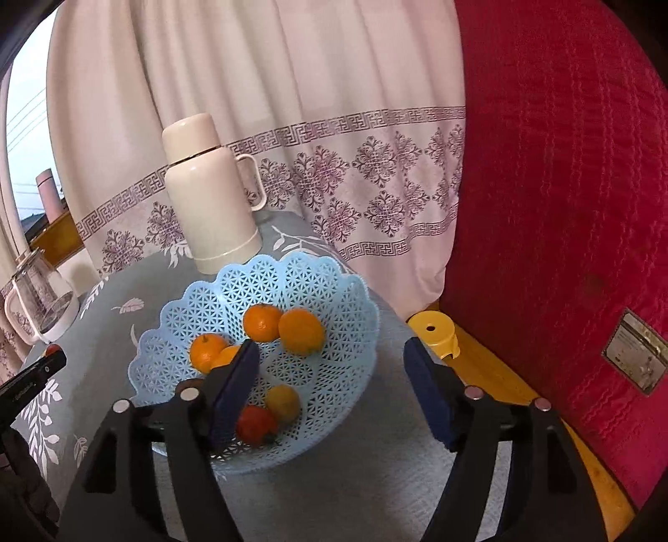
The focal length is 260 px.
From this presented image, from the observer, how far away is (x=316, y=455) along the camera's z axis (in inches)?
5.46

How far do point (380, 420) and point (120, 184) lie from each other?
69.4 centimetres

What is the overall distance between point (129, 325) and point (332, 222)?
1.956ft

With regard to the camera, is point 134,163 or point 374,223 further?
point 374,223

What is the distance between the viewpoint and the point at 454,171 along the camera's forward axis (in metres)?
0.837

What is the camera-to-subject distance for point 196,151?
29.7cm

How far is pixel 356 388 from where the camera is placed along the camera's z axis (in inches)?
5.17

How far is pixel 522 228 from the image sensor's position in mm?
666

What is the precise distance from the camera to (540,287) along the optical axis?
0.638m

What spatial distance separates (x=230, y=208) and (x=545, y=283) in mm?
890

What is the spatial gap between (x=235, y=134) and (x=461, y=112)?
79.6cm

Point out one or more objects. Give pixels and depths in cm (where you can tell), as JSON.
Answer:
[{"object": "yellow fruit", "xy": [284, 402], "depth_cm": 16.0}, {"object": "red padded wall", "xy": [564, 209]}, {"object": "red tomato", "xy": [257, 425], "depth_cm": 13.8}, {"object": "yellow stool", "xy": [434, 334], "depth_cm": 93.1}, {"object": "basket", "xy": [309, 271], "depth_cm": 25.0}]

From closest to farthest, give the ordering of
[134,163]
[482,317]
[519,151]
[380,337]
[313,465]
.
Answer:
[313,465]
[380,337]
[134,163]
[519,151]
[482,317]

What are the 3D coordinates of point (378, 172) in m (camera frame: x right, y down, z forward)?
(0.130, -0.287, 0.672)

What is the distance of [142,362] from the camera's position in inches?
6.85

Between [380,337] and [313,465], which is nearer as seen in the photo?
[313,465]

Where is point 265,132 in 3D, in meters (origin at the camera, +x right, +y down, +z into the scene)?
(-0.161, -0.348, 0.547)

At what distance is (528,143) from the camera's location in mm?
545
